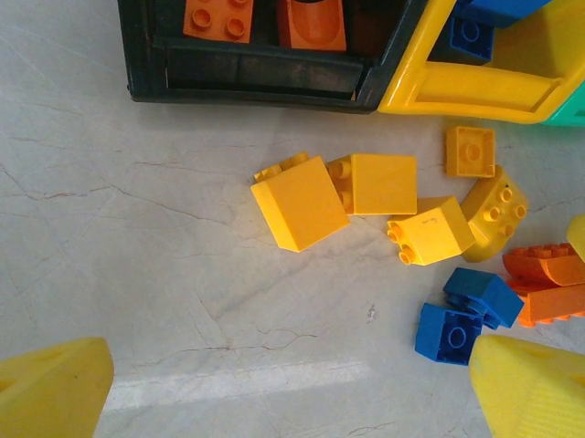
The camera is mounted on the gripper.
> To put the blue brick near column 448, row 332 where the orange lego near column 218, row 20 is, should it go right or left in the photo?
left
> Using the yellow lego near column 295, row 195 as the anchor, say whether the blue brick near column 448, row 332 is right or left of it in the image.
right
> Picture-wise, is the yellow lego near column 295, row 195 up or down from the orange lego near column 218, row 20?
down
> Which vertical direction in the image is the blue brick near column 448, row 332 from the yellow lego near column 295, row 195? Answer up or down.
down
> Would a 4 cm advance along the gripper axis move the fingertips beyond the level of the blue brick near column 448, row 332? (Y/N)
N
